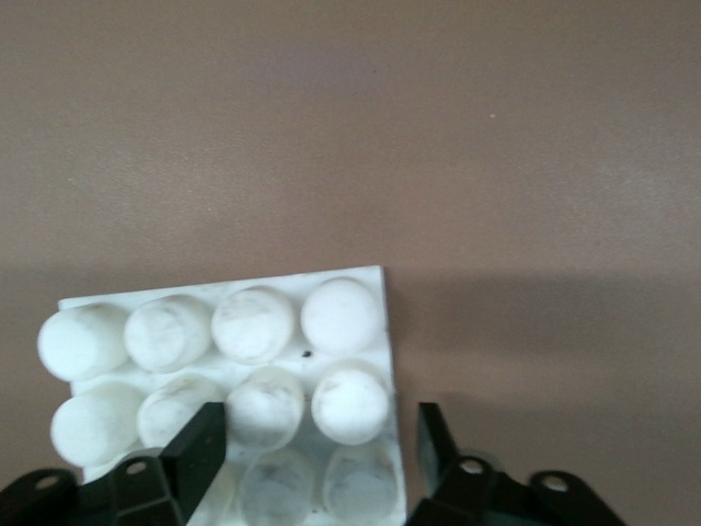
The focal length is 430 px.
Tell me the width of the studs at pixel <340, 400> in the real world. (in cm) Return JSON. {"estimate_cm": 2.8}
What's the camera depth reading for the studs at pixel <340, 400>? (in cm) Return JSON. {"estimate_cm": 15.4}
